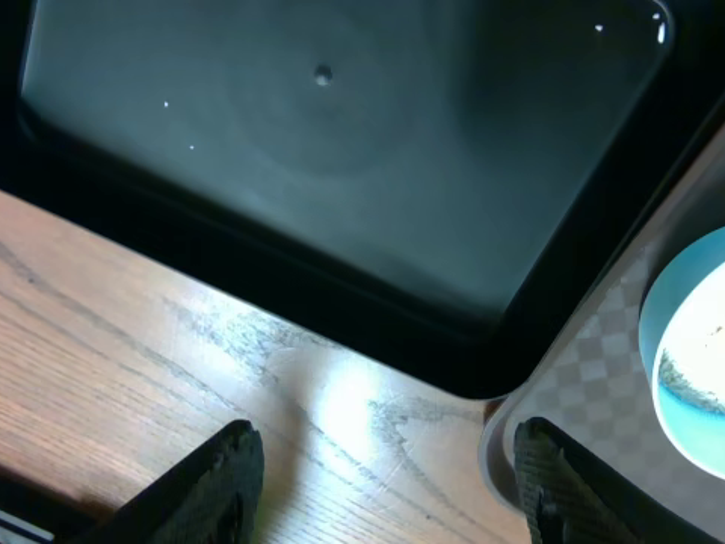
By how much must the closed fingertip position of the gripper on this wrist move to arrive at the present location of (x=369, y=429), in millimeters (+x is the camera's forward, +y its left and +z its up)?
(180, -1, -55)

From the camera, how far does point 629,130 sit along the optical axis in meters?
0.199

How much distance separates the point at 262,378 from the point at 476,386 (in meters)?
0.119

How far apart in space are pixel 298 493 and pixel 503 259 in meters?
0.188

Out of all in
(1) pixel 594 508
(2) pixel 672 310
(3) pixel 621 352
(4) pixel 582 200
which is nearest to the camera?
(1) pixel 594 508

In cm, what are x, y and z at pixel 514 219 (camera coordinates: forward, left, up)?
(22.2, -7.0, 2.4)

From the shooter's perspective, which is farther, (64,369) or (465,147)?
(64,369)

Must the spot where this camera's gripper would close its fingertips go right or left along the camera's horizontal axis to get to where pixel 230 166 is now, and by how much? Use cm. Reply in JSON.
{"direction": "left", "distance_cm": 6.4}

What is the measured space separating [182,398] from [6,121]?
0.161m

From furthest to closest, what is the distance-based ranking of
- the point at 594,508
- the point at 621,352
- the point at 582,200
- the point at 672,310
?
1. the point at 621,352
2. the point at 582,200
3. the point at 672,310
4. the point at 594,508

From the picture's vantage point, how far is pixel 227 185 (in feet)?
0.762

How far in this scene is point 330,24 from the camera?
0.666 ft

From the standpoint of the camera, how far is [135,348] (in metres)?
0.273

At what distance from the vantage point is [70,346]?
277mm

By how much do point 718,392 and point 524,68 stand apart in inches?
6.95

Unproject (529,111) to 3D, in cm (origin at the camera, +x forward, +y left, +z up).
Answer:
(20.5, -7.1, 6.8)

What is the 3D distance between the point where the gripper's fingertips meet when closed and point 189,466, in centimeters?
3.6

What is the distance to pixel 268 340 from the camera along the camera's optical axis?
262mm

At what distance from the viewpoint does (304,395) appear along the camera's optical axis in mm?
272

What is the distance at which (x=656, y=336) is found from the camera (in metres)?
0.192

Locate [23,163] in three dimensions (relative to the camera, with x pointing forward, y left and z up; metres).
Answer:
(0.224, 0.152, 0.048)

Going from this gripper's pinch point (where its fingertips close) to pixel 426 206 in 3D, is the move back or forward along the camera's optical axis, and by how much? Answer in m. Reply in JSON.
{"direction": "forward", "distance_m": 0.129}

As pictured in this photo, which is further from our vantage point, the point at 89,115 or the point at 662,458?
the point at 662,458

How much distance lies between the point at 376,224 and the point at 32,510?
0.277 m

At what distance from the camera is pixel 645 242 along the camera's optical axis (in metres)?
0.218

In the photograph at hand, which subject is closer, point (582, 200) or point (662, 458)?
point (582, 200)
